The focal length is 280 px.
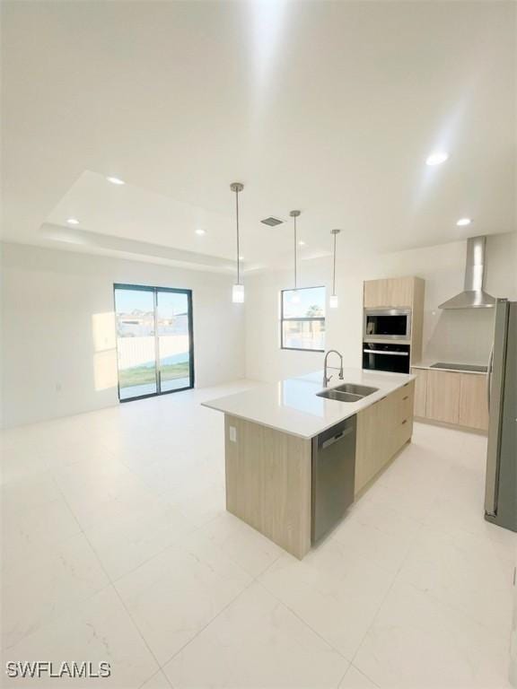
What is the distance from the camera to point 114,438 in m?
3.77

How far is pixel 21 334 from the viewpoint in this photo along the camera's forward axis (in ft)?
13.5

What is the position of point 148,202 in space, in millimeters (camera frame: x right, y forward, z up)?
(-1199, 3059, 1551)

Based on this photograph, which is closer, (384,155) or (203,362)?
(384,155)

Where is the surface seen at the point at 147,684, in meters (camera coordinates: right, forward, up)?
(-0.48, 1.21, -1.47)

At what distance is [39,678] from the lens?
1256 mm

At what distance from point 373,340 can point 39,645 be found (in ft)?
15.2

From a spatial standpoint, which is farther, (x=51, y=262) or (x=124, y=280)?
(x=124, y=280)

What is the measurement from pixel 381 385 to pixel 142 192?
3085mm

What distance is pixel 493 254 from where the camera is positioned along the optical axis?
392 centimetres

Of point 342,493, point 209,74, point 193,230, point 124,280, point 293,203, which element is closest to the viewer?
point 209,74

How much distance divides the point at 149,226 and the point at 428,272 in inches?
168

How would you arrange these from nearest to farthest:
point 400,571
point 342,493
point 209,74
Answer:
1. point 209,74
2. point 400,571
3. point 342,493

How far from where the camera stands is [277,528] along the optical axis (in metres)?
1.95

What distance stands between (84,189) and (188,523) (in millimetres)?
3208

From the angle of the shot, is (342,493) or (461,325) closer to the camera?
(342,493)

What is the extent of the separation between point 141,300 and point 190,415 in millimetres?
2536

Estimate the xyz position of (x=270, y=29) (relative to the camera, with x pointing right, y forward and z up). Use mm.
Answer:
(49, 1137, 1279)

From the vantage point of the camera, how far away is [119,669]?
126cm

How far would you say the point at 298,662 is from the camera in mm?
1280

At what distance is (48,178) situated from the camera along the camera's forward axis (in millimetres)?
2297

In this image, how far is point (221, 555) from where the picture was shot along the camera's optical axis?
6.14 ft

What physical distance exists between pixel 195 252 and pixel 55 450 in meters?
3.88
